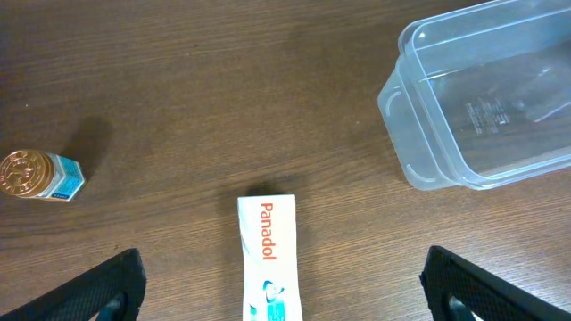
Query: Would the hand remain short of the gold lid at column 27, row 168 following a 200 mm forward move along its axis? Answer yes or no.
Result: no
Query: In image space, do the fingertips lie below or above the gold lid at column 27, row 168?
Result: below
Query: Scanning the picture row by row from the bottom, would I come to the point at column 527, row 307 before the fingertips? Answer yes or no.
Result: yes
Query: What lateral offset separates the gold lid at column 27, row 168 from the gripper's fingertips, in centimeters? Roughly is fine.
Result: left: 21 cm
